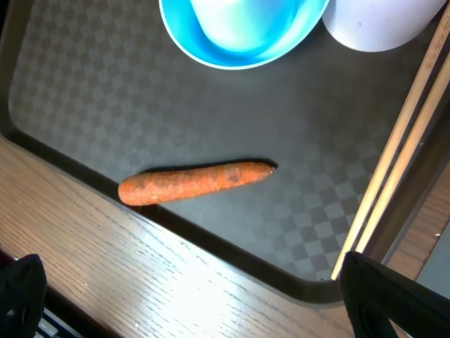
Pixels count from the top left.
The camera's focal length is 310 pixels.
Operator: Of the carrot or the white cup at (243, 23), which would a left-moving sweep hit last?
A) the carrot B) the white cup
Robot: A) the carrot
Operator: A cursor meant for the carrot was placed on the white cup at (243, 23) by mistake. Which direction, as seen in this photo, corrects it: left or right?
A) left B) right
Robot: A) left
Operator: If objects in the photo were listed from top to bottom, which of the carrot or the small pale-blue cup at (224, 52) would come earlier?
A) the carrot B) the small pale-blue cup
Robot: B) the small pale-blue cup
